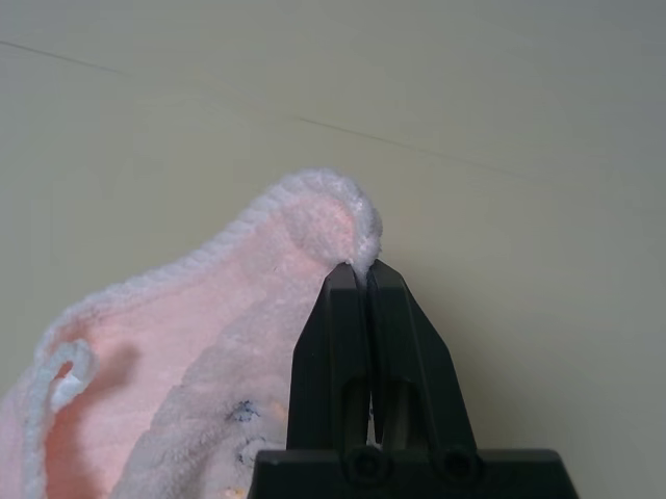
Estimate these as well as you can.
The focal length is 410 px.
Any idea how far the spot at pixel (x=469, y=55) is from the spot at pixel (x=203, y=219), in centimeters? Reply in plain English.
Going straight from the spot at pixel (x=469, y=55) to the spot at pixel (x=203, y=219) covers 25.0 cm.
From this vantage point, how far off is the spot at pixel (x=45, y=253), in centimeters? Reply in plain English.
The spot at pixel (x=45, y=253) has a depth from the camera of 29.1 cm.
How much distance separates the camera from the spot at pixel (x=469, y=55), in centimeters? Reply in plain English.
The spot at pixel (x=469, y=55) is at a depth of 33.2 cm.
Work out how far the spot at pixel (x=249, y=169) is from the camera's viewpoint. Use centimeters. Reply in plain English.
The spot at pixel (x=249, y=169) has a depth from the camera of 30.7 cm.
